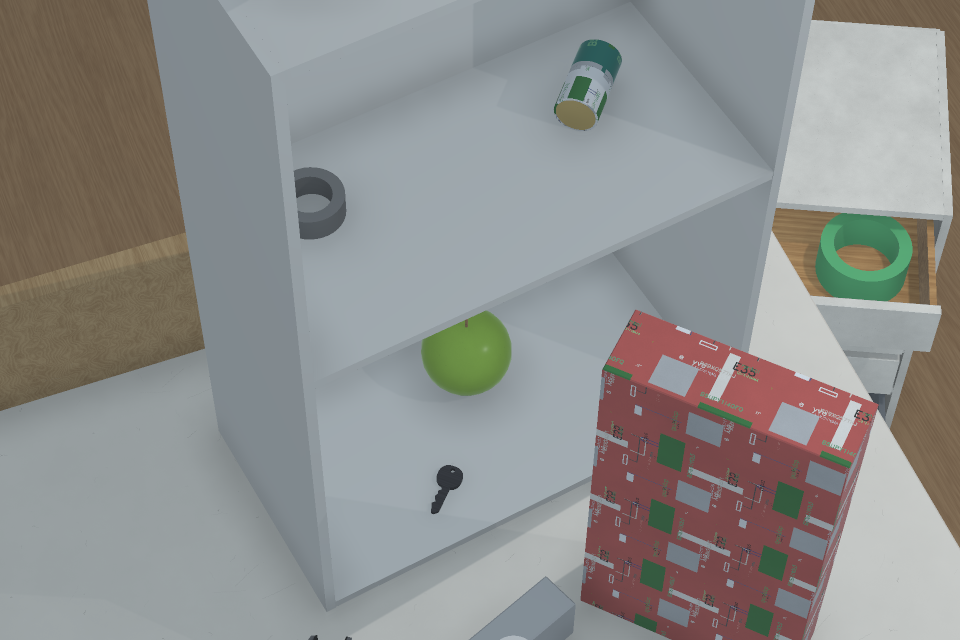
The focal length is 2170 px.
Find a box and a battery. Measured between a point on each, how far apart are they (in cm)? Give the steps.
Box: at (716, 488), depth ≈ 147.2 cm
Battery: at (588, 85), depth ≈ 153.8 cm
Offset in the image plane ≈ 29.3 cm
Depth offset = 153.8 - 147.2 = 6.6 cm
Straight-line distance = sqrt(offset in the image plane^2 + depth offset^2) = sqrt(29.3^2 + 6.6^2) = 30.0 cm
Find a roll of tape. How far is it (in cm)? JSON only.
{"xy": [327, 189], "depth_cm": 150.8}
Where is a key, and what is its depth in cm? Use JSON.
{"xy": [446, 485], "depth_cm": 173.0}
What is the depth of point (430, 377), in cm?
176.2
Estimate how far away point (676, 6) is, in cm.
156.5
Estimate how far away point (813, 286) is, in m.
2.547
